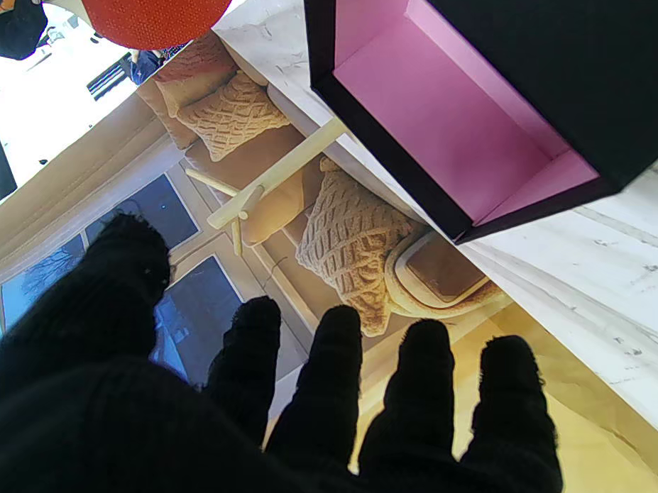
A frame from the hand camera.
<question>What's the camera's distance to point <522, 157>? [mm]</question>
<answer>228 mm</answer>
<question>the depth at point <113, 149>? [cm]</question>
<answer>86.5 cm</answer>
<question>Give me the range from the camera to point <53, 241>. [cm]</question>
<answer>76.7 cm</answer>
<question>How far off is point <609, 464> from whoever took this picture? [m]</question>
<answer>0.422 m</answer>
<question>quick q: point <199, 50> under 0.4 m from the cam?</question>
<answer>No</answer>
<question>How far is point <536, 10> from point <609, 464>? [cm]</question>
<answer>48.3 cm</answer>
